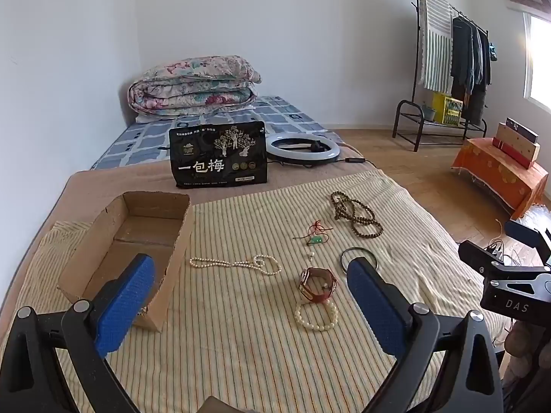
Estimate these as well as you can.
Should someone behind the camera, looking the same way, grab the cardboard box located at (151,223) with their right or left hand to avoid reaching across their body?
left
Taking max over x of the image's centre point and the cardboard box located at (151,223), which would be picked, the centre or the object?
the centre
